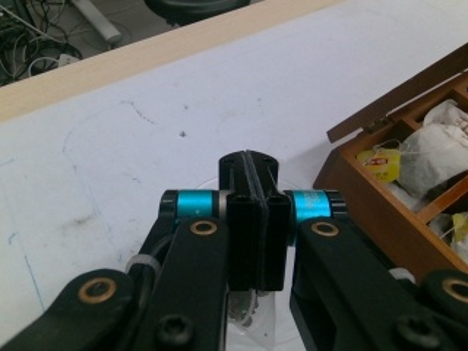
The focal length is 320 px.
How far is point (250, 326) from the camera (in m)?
0.10
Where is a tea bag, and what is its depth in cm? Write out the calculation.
Pixel: (440, 152)
Edges: (399, 175), (466, 136)
Apparent size = √((466 - 399)² + (175 - 136)²) = 78 px
Physical size ≈ 5.4 cm
Distance = focal length × physical size / apparent size = 320 × 5.4 / 78 = 22.2 cm
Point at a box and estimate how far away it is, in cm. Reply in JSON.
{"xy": [376, 208], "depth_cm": 20.1}
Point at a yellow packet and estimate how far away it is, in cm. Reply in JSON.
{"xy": [380, 160], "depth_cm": 21.8}
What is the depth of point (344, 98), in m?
0.32
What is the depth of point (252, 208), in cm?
8.7
